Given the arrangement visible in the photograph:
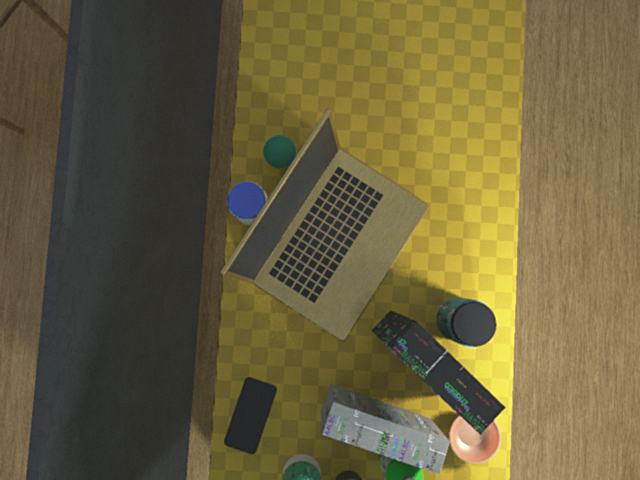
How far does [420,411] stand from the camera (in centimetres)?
109.4

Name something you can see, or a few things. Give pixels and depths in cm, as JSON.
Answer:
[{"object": "box", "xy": [439, 370], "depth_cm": 82.7}]

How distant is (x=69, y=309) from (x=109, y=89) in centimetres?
42.8

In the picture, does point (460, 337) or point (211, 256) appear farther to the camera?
point (211, 256)

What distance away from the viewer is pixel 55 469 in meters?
0.913

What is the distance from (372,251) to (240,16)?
1402 mm

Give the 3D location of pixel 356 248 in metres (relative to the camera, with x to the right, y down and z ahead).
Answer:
(0.075, 0.017, 1.103)

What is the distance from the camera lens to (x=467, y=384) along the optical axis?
82.6 cm

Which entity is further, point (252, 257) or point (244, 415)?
point (244, 415)

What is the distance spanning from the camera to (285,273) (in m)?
1.097

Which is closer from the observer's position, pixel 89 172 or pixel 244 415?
pixel 89 172

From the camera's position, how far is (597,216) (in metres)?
2.067

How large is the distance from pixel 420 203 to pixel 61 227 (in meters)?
0.672

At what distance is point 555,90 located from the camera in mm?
2099

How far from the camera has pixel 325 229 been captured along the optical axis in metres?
1.104

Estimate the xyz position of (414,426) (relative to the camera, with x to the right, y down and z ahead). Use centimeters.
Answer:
(16.8, 33.2, 96.0)

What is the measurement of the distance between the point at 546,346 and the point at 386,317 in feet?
4.001

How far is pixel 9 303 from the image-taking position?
2011 mm
